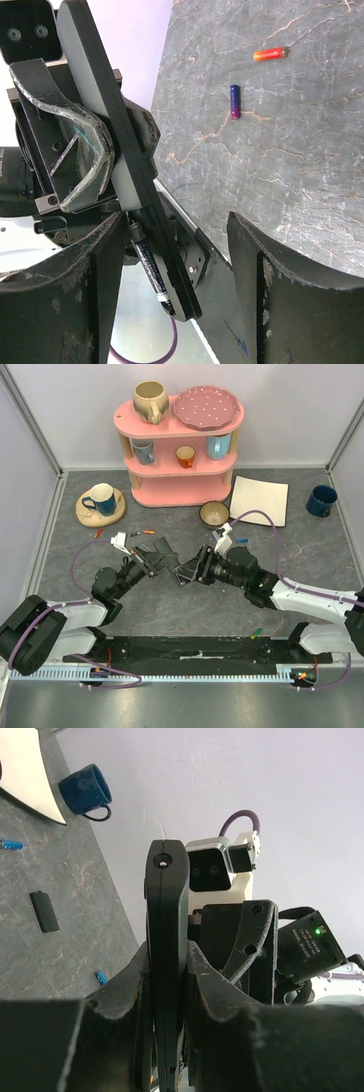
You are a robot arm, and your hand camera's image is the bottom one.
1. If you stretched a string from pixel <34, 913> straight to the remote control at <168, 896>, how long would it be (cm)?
Around 36.3 cm.
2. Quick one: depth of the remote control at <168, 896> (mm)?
Around 82 mm.
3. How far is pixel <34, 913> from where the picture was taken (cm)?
Around 38.9 cm.
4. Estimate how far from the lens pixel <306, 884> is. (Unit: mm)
Around 781 mm.
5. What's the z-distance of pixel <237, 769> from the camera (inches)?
Around 29.9 in.
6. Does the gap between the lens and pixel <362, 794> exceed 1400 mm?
No.
